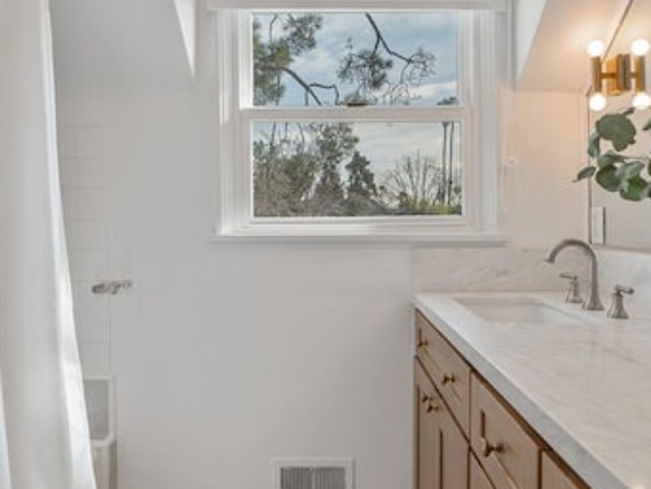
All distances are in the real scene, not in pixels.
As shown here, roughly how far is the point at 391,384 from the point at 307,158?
0.86m

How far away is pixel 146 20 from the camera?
1.64m

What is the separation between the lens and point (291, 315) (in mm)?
1952

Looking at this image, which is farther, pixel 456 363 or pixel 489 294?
pixel 489 294

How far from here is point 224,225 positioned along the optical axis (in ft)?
6.49

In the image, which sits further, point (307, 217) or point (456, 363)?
point (307, 217)

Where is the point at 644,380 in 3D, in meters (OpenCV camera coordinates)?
(0.51, 0.21, 0.89)

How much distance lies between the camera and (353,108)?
200cm

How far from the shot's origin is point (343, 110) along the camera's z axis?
6.57ft

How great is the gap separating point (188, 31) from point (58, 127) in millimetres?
563

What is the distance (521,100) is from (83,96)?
1.52 m

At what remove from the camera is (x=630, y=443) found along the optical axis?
64 cm

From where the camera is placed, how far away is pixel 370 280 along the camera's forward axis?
1.94m

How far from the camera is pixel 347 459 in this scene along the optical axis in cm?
197

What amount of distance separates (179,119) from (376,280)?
2.89ft

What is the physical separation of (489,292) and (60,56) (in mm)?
1633

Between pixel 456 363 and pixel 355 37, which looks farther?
pixel 355 37

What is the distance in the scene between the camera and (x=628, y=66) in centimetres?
165

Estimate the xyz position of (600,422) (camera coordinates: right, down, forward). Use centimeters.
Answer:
(34, 22, 70)

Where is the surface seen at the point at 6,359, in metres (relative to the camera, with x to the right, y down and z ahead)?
(-0.78, 0.28, 1.37)

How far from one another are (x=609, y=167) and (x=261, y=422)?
54.0 inches
